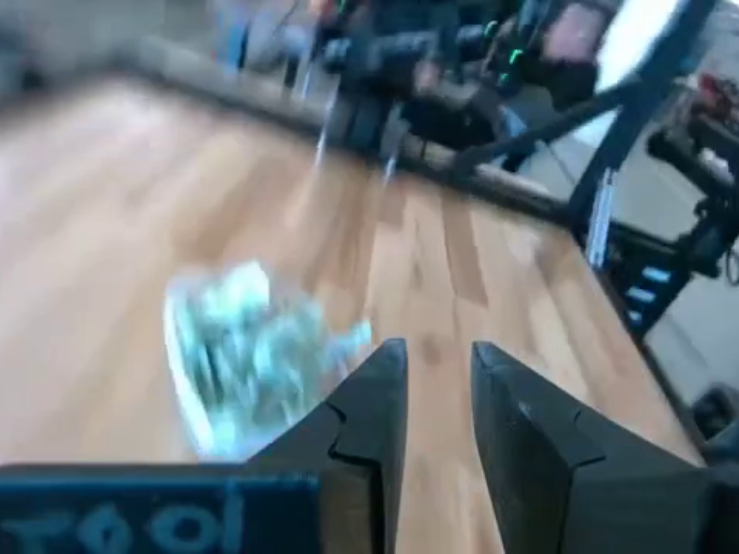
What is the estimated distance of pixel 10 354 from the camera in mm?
316

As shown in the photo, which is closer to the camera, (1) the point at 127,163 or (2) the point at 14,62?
(1) the point at 127,163

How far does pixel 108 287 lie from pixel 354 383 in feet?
1.182

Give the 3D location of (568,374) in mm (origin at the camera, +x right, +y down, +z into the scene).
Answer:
(192, 94, 468)

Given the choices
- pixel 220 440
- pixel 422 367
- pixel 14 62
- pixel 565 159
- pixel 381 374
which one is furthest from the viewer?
pixel 565 159

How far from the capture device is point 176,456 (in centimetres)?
29.1

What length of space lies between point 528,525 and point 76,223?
46.3cm

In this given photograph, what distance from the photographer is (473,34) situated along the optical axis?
0.539 metres

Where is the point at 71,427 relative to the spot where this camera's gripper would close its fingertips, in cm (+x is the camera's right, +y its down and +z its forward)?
(-18.4, 6.4, 18.0)

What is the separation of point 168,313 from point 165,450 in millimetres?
83

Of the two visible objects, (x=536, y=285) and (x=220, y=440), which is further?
(x=536, y=285)

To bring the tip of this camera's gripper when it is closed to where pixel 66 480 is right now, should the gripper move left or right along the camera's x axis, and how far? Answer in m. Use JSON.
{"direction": "left", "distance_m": 0.038}

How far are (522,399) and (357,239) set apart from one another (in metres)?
0.492

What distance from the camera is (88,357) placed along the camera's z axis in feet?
1.082

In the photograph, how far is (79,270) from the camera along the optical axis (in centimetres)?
39.4

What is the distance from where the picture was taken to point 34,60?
2.186ft

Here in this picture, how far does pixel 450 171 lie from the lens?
786mm

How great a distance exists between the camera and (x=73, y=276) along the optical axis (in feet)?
1.266

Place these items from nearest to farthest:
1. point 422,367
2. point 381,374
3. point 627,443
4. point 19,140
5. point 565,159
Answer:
point 627,443
point 381,374
point 422,367
point 19,140
point 565,159

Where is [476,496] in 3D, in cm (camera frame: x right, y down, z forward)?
(7.2, 14.6, 32.6)

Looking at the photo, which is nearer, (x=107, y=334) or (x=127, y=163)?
(x=107, y=334)

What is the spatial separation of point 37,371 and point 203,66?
675 mm

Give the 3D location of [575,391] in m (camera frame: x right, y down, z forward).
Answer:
(0.190, 0.106, 0.448)

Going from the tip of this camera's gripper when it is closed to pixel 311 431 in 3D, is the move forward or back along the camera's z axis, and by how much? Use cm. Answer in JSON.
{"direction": "back", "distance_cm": 4.1}

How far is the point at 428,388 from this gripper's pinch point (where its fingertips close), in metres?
0.298

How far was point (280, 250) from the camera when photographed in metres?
0.500

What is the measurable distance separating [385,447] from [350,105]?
2.430ft
